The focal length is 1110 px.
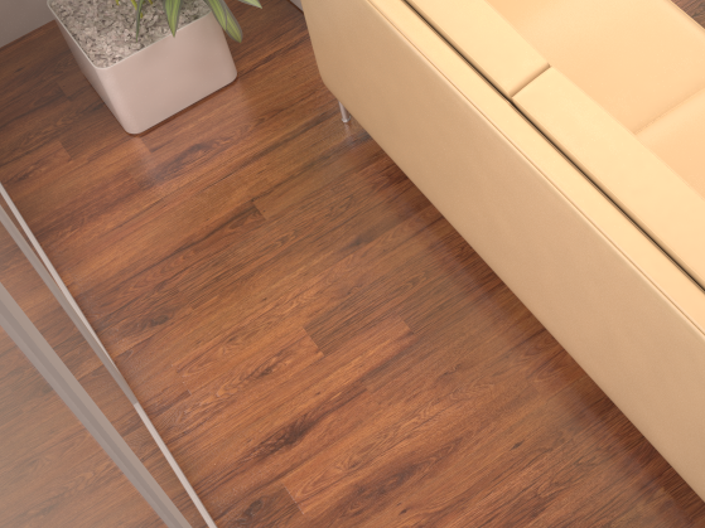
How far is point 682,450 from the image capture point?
8.20 ft

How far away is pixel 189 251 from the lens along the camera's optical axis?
3.45 meters

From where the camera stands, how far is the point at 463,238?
3.32 meters

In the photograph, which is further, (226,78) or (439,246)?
(226,78)

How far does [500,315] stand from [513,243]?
43 cm

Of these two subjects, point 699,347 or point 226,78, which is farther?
point 226,78

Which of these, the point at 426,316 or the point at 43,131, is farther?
the point at 43,131

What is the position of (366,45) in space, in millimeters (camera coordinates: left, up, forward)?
(-39, 566, 2950)

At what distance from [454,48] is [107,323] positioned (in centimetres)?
136

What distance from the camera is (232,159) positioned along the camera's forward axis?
3.64 metres

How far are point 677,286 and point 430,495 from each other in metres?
0.99

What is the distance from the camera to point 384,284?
3.27 meters

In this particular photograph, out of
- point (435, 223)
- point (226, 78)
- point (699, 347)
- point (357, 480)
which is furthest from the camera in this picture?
point (226, 78)

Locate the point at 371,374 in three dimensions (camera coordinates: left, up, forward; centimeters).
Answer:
(-5, -31, 310)

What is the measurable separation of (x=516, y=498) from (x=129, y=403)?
1004mm

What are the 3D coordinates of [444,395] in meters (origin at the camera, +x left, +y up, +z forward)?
(-0.25, -0.36, 3.03)

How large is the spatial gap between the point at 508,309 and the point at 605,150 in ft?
2.87

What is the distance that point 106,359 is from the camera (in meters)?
2.84

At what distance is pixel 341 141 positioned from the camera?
361cm

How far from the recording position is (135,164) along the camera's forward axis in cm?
369

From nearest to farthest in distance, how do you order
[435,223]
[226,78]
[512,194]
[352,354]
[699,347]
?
[699,347], [512,194], [352,354], [435,223], [226,78]

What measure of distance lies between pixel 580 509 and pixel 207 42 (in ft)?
6.24

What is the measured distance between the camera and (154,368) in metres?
3.23
